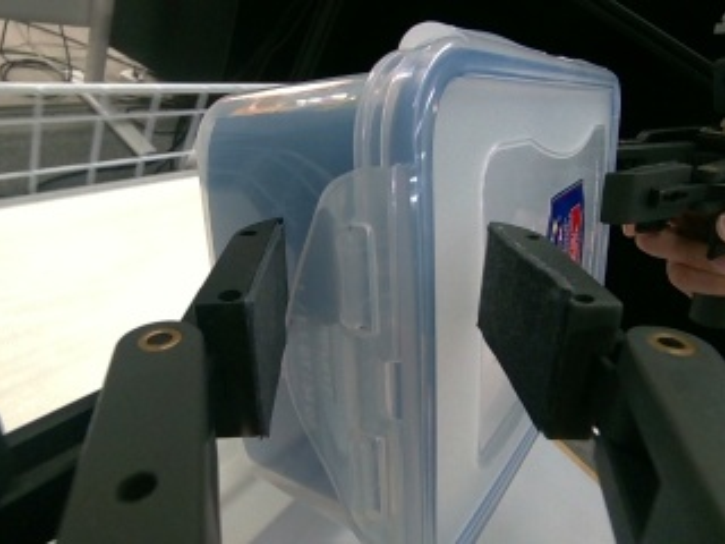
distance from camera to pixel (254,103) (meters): 0.134
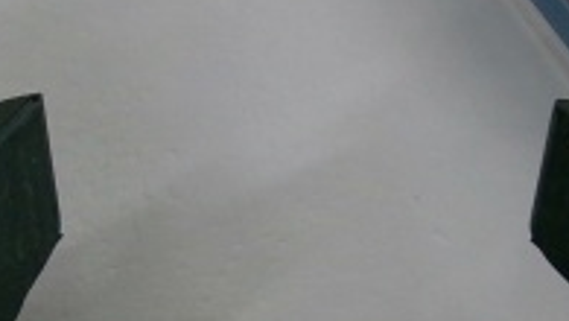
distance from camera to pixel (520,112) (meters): 0.169
